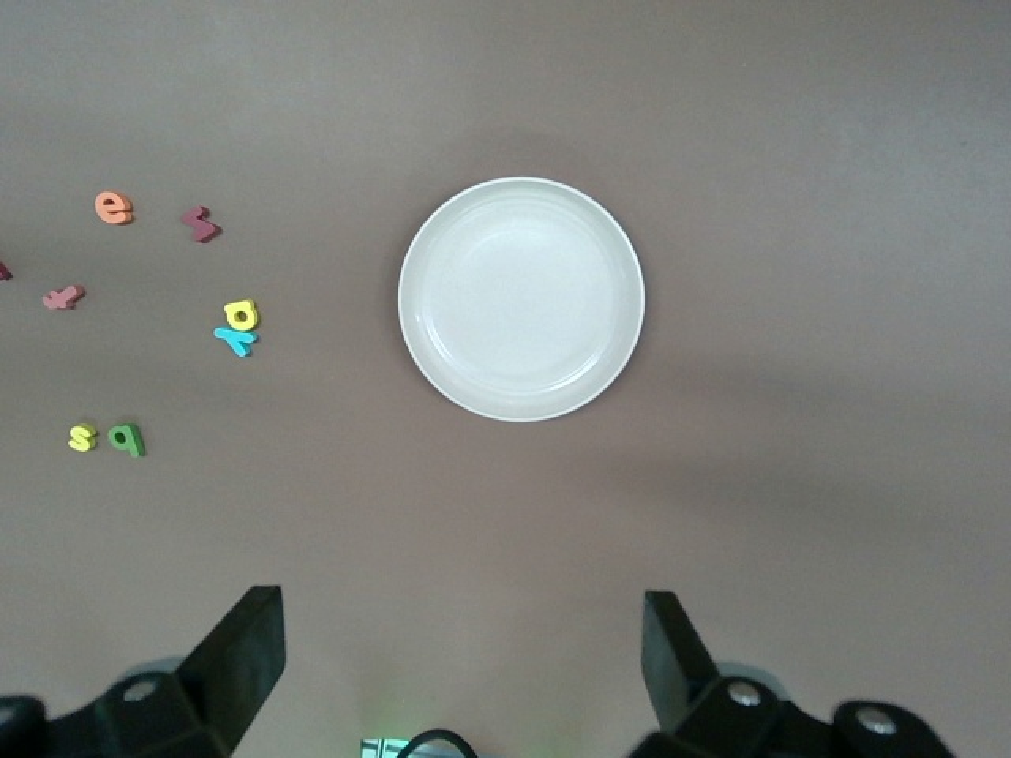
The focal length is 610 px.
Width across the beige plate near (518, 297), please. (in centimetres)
Roughly 20.0 cm
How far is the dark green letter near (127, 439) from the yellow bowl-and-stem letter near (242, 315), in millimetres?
Roughly 169 mm
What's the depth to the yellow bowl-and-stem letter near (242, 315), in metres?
Roughly 0.534 m
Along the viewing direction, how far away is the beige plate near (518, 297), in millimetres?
Roughly 513 mm
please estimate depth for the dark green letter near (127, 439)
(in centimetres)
Roughly 56.5 cm
